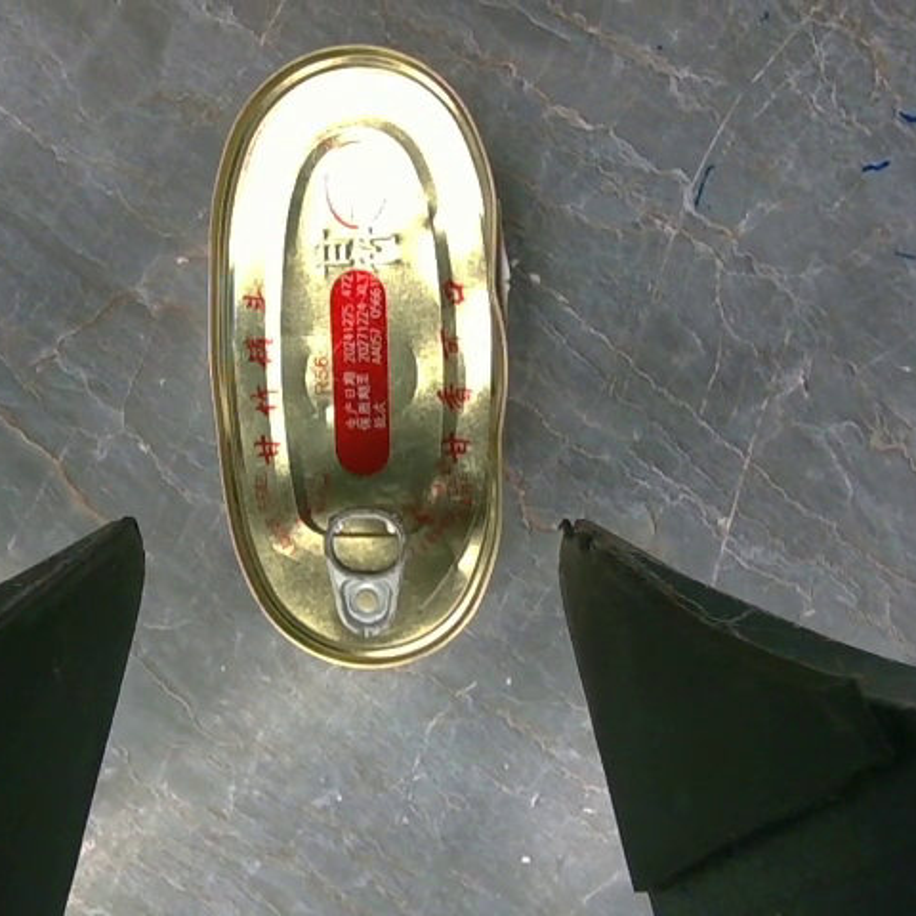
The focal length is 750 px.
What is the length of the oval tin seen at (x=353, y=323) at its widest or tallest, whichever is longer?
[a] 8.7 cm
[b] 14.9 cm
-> [b]
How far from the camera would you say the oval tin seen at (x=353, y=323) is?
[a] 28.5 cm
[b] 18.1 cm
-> [b]
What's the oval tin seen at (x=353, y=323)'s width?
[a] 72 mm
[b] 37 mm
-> [a]
